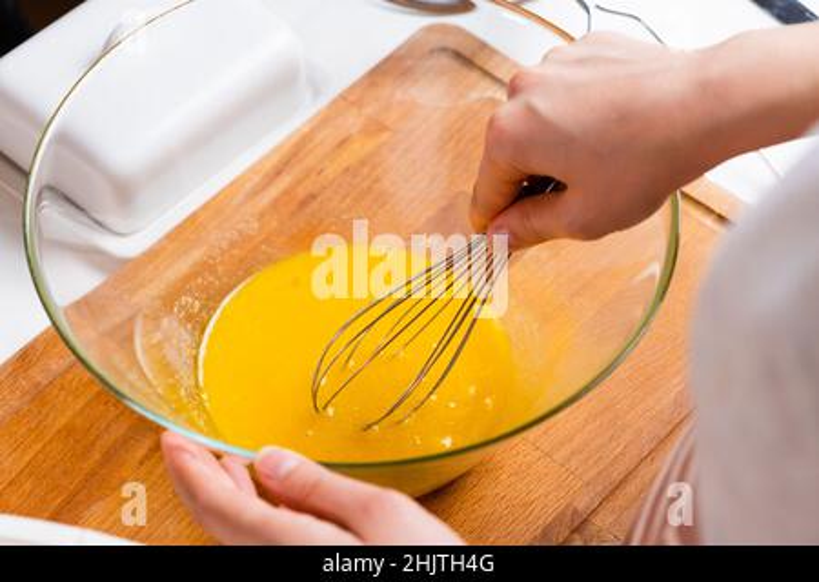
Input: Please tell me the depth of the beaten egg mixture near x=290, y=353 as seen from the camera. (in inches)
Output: ~33.7 in
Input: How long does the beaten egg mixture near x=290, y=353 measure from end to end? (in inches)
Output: ~5.8 in
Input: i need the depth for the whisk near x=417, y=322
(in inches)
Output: ~33.9 in
